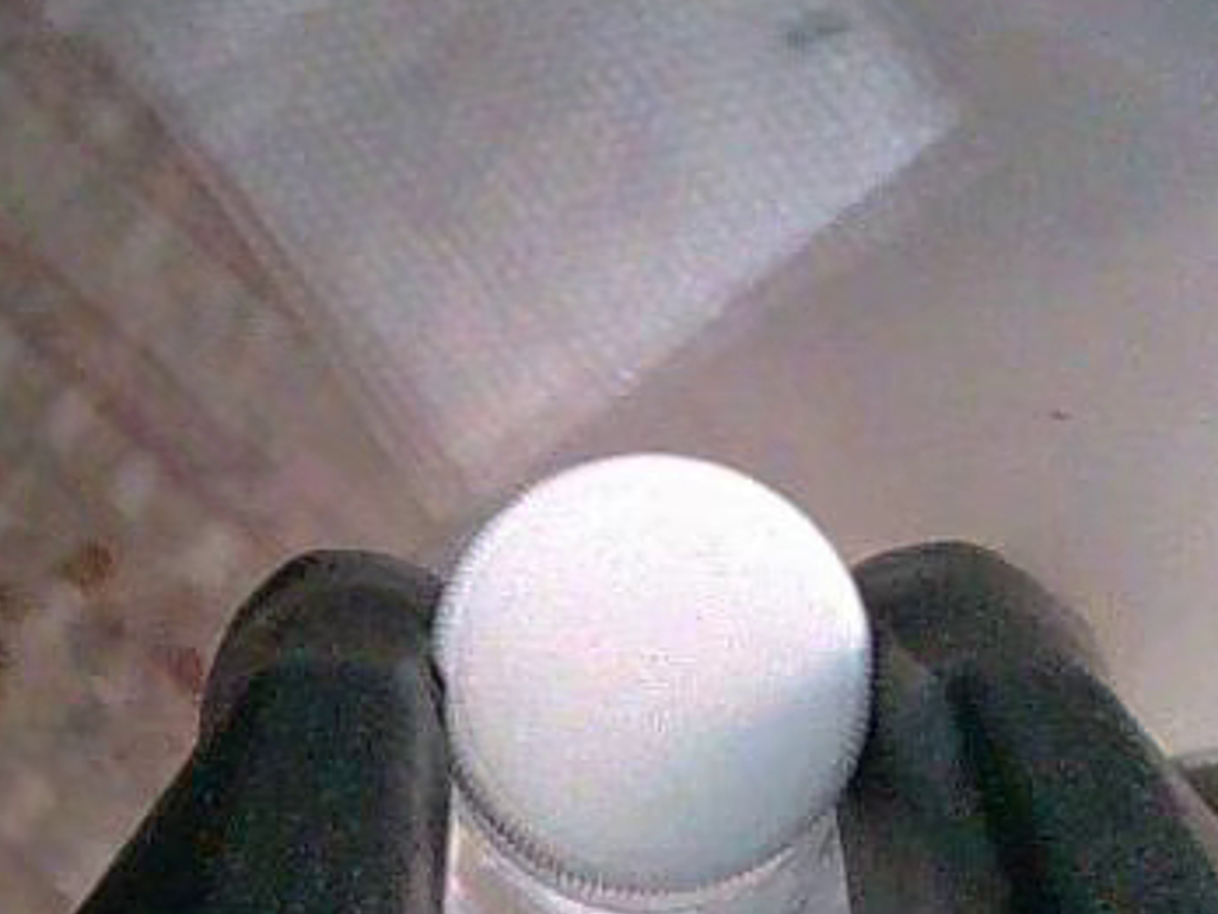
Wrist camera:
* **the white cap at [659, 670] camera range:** 0.09 m
